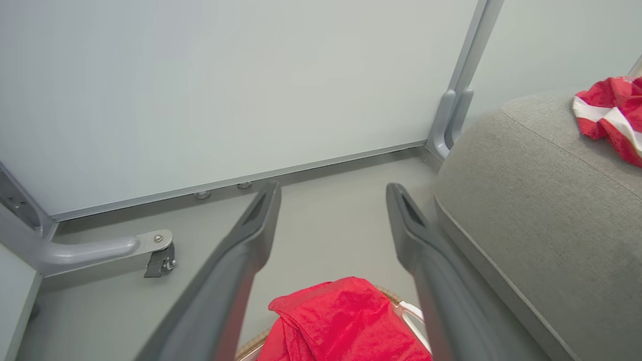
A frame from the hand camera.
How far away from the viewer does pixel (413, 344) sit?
12.2 in.

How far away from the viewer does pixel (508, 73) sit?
28.6 in.

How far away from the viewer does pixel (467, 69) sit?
26.1 in.

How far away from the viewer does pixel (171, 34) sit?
15.5 in.

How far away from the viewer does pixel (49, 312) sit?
17.7 in.

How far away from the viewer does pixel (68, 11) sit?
13.0 in.

